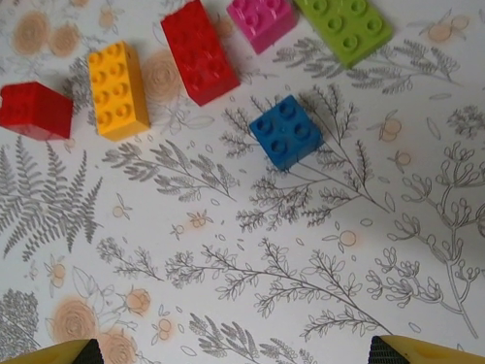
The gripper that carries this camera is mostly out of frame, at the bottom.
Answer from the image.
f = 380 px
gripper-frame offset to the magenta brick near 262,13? right by 0.8 inches, then up by 3.3 inches, then forward by 7.7 inches
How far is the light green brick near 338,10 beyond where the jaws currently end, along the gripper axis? around 7.4 inches
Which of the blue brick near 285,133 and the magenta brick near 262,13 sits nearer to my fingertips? the blue brick
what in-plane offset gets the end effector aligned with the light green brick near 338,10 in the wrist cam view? right by 2.5 inches, then up by 3.4 inches
